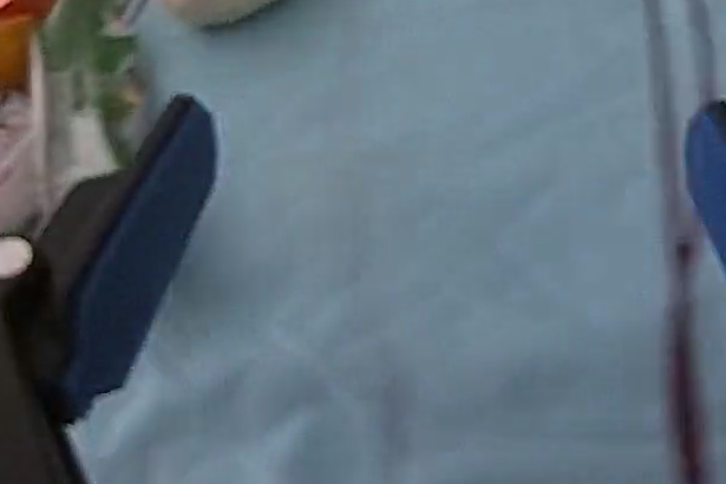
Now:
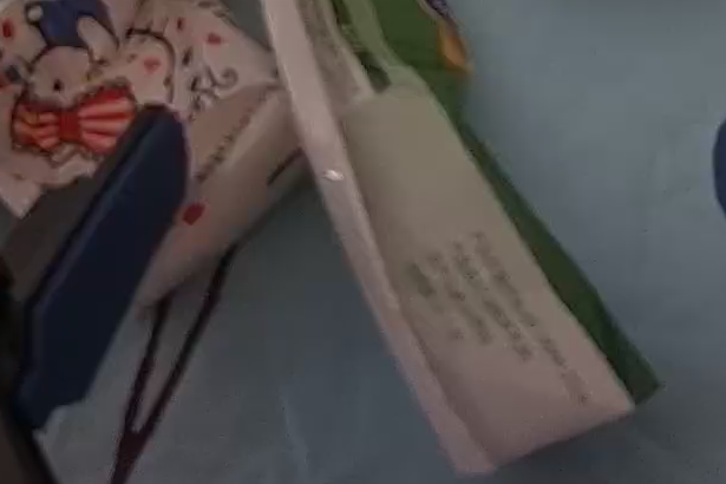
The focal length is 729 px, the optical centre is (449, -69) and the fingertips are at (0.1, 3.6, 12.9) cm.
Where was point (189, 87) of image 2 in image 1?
[8, 142]
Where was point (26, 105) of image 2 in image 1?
out of view
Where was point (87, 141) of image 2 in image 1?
out of view
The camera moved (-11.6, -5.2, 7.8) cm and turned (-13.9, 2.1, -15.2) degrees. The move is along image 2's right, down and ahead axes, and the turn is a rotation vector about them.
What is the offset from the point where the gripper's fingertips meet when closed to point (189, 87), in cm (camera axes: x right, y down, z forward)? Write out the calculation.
Match in image 1: (8, 142)
Lens distortion: large, but it mostly cancels out here
With the camera's turn undone = (8, 142) rotated by (13.9, -2.1, 15.2) degrees = (-37, -161)
Disparity in y = -161 - 87 = -248 px
Pixels from centre = -161 - (-69) = -92 px
Depth = (focal length × move down - pixels from centre × move ahead) / disparity = (729 × (-5.2) - (-92) × 7.8) / (-248) = (-3790.8 - (-717.6)) / (-248) = -3073.2 / (-248) = 12.4 cm
Right of the camera ≈ -4.7 cm
Down from the camera ≈ 2.8 cm
Offset = (right, down, depth) - fingertips = (-4.7, 2.8, 12.4) - (0.1, 3.6, 12.9) = (-4.8, -0.8, -0.5) cm
Would the fingertips close on that exact spot? maybe
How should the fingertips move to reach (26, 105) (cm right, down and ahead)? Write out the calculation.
Match in image 1: out of view, so can't triangulate
Depth by eye ≈ 12.1 cm
Right of the camera ≈ -8.2 cm
Down from the camera ≈ 3.4 cm
Offset = (right, down, depth) - fingertips = (-8.2, 3.4, 12.1) - (0.1, 3.6, 12.9) = (-8.3, -0.2, -0.8) cm
Would the fingertips close on that exact spot? no
